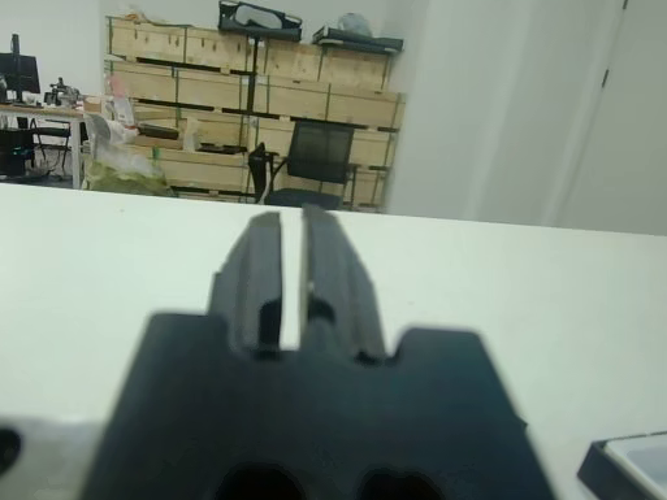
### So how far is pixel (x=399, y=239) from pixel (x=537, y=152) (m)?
2.44

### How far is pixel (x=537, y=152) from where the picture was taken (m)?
2.61

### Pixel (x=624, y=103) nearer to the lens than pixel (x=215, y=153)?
yes

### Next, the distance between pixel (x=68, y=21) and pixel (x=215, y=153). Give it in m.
1.85

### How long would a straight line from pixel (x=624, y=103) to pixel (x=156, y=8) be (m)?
3.10

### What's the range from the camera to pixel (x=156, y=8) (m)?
2.71

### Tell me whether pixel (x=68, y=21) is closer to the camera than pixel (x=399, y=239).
no

